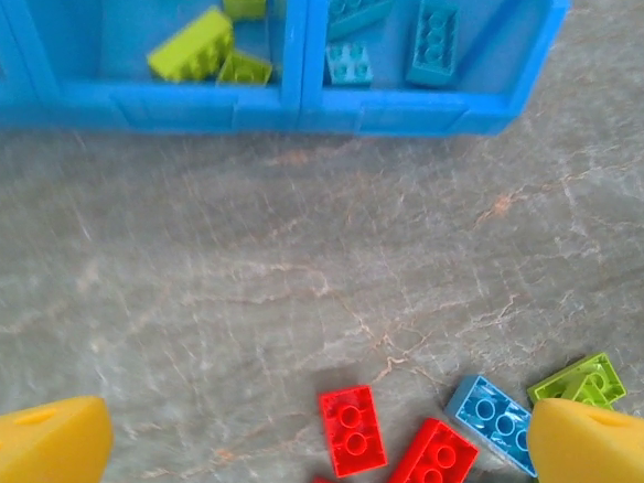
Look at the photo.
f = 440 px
**Question:** Poking the blue brick at (479, 405) so it moves away from the image's vertical centre line: right or left side?
**Answer:** left

**Question:** In a left-right flipped copy of this picture, which side would the blue brick at (479, 405) be on relative to the long lime green brick at (597, 366), right or left?
**Answer:** right

**Question:** Which side of centre would the long lime green brick at (597, 366) appear on in a copy of this photo wrongly mirrored left-to-right once, right or left?
**Answer:** left

**Question:** If you scatter-plot the objects' pixel coordinates on matplotlib's default y-up axes without inverting them, which of the long lime green brick at (597, 366) or the lime green lego at (192, 55) is plotted higher?
**Answer:** the long lime green brick

**Question:** Sweeping your gaze up the frame from its lower edge, which would you notice first, the blue brick at (479, 405) or the lime green lego at (192, 55)?
**Answer:** the blue brick

